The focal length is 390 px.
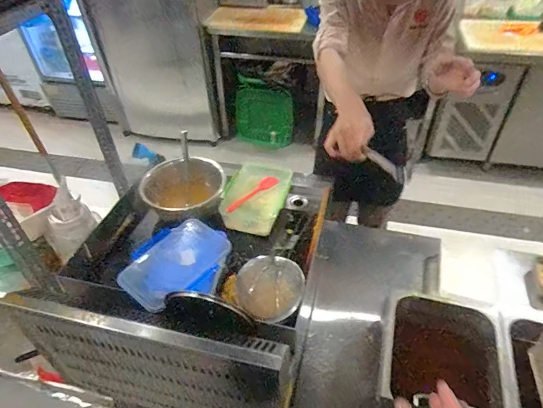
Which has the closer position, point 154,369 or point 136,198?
point 154,369

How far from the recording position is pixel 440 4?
1019 mm

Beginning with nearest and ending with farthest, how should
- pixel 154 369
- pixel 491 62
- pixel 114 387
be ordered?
pixel 154 369 → pixel 114 387 → pixel 491 62

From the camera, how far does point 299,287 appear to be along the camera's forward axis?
969 mm

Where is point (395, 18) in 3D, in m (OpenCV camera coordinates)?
(0.333, -0.499, 1.050)

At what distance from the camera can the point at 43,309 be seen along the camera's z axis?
0.787 meters

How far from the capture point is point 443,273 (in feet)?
3.922

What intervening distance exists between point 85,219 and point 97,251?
0.092 meters

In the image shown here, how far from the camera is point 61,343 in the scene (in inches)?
34.29

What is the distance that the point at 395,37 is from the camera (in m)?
1.059

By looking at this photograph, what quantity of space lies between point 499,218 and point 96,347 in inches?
85.24

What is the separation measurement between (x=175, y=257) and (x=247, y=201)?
0.279 m

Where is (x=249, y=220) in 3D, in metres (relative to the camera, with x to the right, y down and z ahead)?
(-0.064, 0.048, 1.134)

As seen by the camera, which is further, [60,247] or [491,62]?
[491,62]

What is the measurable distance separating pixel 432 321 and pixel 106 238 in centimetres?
88.5

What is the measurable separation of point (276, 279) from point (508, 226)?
1.775 m

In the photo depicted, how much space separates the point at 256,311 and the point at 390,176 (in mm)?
607

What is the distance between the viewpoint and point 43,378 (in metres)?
1.466

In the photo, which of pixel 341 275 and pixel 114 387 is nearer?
pixel 114 387

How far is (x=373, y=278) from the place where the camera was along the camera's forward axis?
130.5cm

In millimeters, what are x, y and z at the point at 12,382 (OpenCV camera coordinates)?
(-1026, 706, 1542)

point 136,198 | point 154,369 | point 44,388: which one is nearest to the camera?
point 154,369

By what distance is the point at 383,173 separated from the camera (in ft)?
4.033
